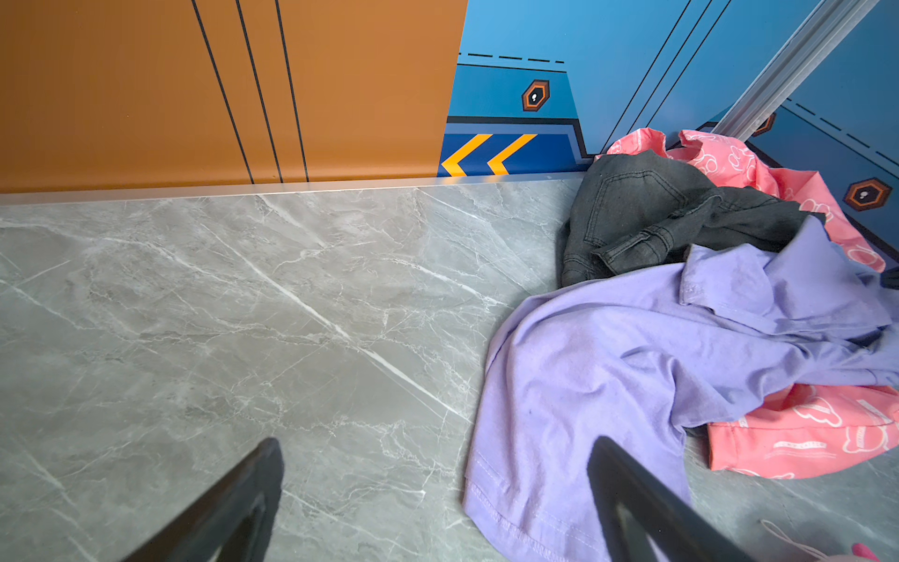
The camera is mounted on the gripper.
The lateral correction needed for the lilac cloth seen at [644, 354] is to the right.
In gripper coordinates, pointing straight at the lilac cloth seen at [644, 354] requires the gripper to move down.
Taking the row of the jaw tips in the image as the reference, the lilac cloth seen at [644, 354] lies above it.
